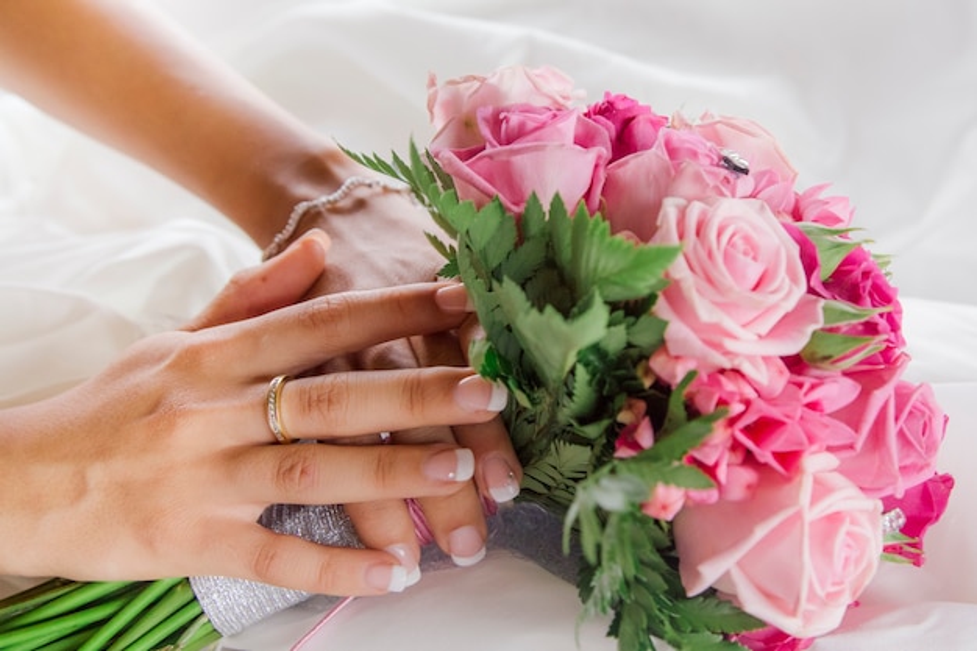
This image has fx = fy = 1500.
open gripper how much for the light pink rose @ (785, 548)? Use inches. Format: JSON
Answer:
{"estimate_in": 2.1}
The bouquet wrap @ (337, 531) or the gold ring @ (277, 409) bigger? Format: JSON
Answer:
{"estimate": "bouquet wrap"}
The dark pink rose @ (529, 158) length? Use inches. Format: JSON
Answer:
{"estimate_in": 1.9}
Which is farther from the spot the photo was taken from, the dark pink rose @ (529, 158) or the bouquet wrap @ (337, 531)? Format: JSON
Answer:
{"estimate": "bouquet wrap"}
